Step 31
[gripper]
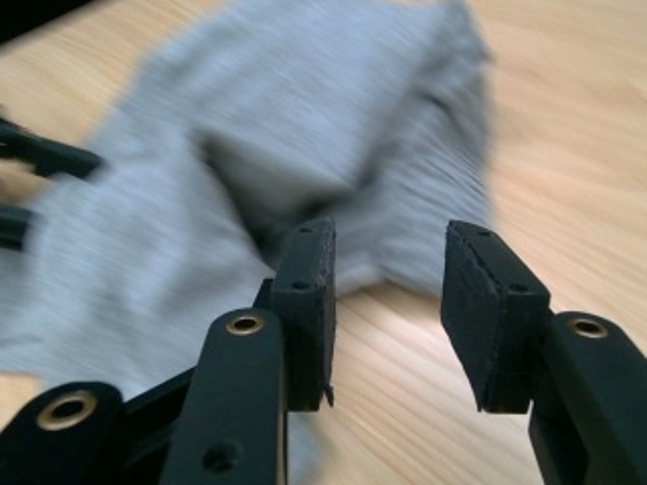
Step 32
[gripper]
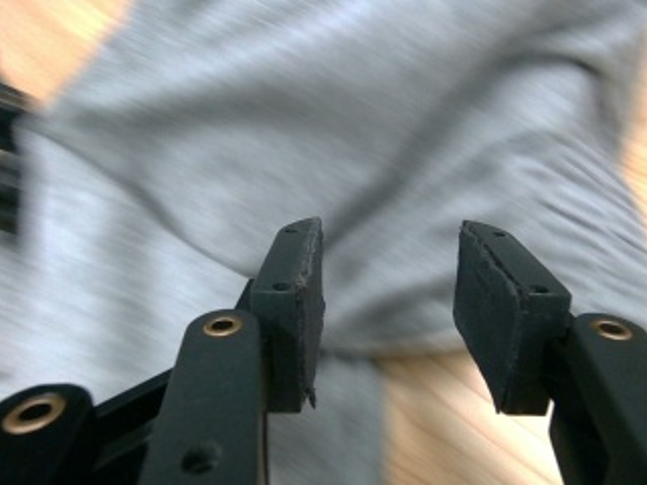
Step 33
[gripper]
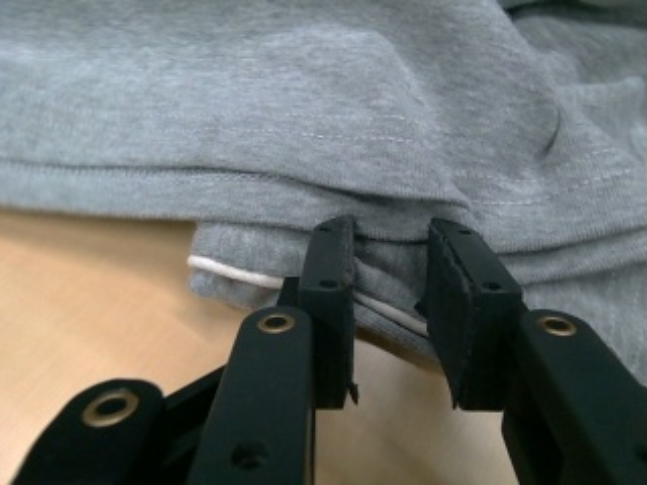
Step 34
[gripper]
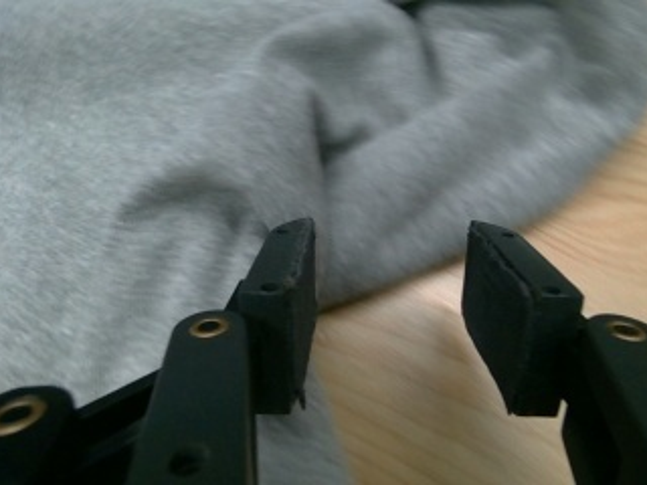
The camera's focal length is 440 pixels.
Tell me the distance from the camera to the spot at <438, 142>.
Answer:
4.7 inches
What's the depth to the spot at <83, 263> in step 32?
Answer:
6.0 inches
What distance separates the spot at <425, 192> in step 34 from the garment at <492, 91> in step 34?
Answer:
1.6 inches
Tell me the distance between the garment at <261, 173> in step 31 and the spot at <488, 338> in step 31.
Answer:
5.6 inches
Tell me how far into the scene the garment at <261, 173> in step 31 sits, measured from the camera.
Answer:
7.9 inches
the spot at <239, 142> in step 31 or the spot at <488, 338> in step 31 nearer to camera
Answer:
the spot at <488, 338> in step 31
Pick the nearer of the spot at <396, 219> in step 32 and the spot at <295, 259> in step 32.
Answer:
the spot at <295, 259> in step 32
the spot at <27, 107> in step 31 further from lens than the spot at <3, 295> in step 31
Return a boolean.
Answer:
true
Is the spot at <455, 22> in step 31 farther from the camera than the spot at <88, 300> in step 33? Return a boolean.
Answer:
true
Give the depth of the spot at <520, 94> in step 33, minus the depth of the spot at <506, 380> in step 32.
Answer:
1.9 inches
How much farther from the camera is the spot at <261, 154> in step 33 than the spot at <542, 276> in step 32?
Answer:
1.6 inches
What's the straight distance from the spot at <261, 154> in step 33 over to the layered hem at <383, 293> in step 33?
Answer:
1.9 inches
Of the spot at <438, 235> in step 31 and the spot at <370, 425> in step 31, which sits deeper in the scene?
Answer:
the spot at <438, 235> in step 31
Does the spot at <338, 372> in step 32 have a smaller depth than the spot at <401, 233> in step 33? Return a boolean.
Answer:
false
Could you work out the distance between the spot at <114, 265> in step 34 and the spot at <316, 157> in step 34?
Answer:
2.5 inches
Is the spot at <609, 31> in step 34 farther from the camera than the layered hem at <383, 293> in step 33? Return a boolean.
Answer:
true
